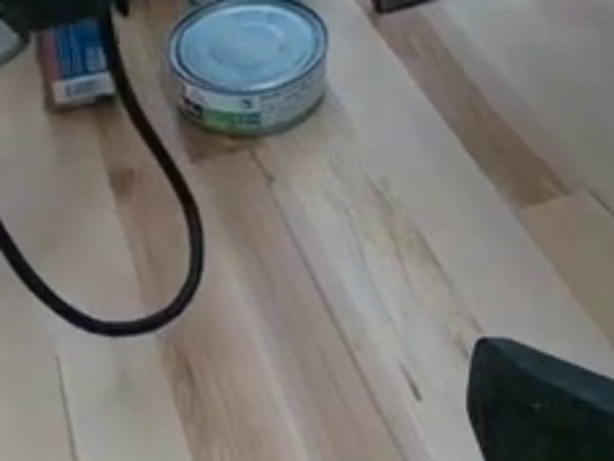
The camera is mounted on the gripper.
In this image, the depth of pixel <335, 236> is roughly 408 mm.
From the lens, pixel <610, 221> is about 415 mm away.
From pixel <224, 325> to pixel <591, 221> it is 175 mm.
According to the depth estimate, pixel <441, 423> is 344 mm from the camera.
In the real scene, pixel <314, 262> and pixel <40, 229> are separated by 138 mm, point to point.
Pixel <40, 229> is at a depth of 409 mm.
